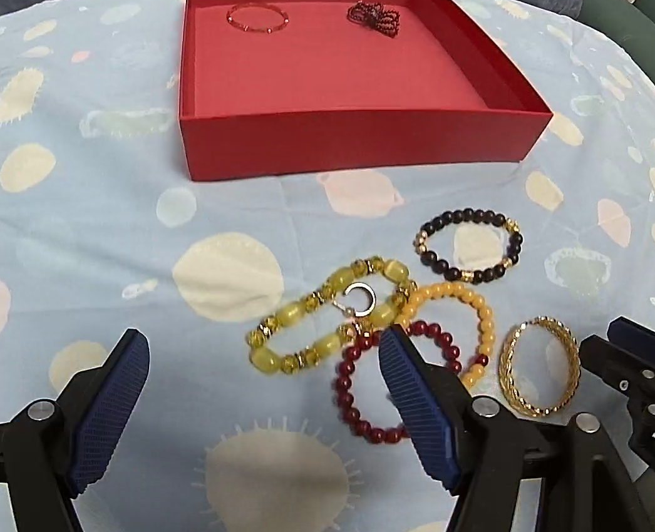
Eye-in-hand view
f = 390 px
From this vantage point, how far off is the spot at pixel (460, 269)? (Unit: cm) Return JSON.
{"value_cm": 20.6}
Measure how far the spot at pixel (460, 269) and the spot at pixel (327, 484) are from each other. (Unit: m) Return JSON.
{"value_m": 0.129}
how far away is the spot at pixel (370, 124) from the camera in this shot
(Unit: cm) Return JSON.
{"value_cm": 19.6}
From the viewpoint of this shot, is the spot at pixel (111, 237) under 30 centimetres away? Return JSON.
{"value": true}
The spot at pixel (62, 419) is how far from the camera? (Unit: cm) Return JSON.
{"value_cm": 6.6}
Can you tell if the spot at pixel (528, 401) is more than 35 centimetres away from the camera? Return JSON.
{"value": false}
